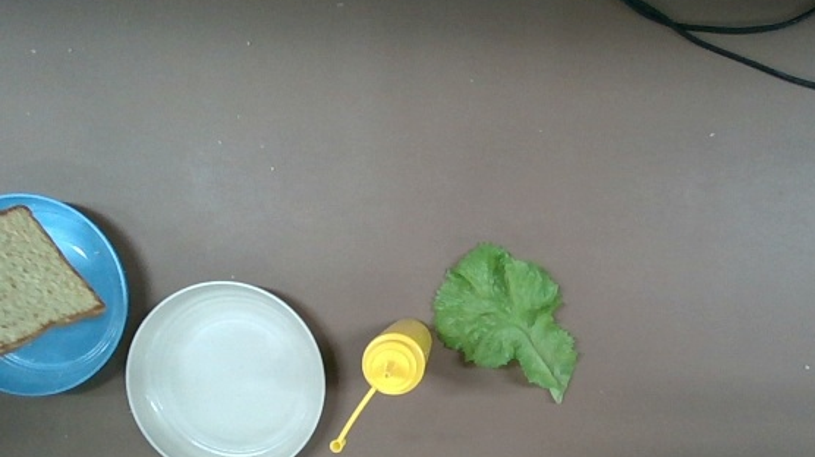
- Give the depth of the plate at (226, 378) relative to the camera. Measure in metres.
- 0.571 m
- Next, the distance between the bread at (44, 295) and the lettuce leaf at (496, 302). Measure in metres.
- 0.407 m
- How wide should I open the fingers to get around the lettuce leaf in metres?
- 0.143 m
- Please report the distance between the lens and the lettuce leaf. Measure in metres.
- 0.554 m
